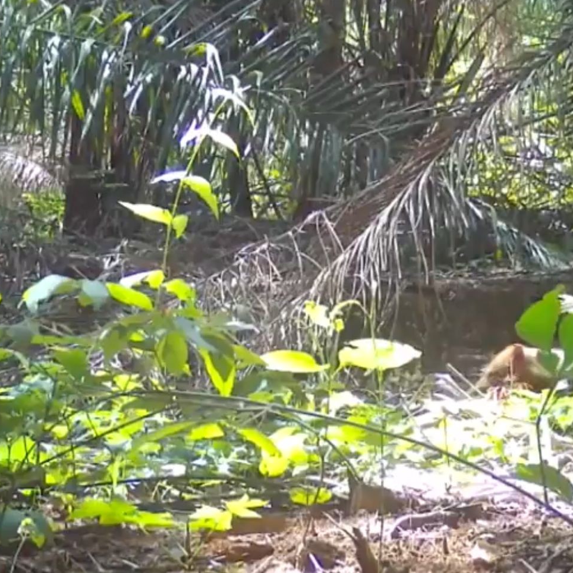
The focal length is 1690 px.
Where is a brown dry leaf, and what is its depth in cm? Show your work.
Location: (240, 550)
Opposite edges: (208, 547), (273, 552)
Size in pixels = √((273 - 208)² + (552 - 547)²) = 65 px
True size ≈ 10.2 cm
Distance from the camera = focal length · true size / size in pixels = 1690 · 10.2 / 65 = 265.2 cm
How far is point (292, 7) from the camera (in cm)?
499.3
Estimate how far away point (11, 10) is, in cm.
441.1
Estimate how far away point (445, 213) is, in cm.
388.6
